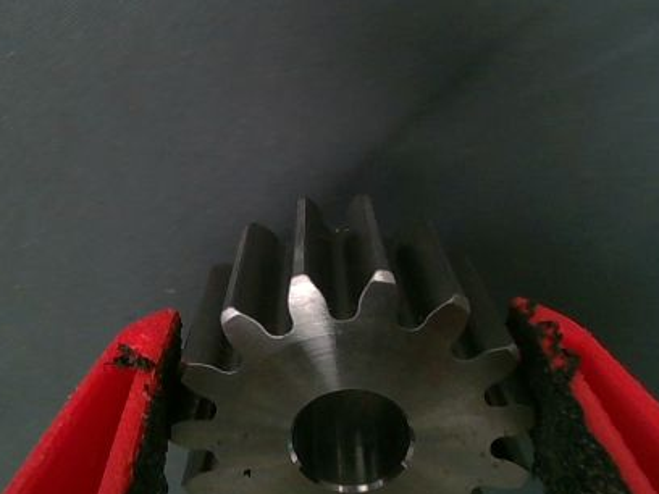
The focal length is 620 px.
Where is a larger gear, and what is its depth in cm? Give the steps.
Position in the image: (348, 412)
Opposite edges: (184, 376), (506, 376)
Apparent span = 506 - 184 = 322 px
Actual span: about 4.1 cm
Distance = focal length * actual span / apparent span = 620 * 4.1 / 322 = 7.9 cm
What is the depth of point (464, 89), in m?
0.136
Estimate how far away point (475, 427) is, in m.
0.080
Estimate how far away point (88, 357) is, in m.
0.160
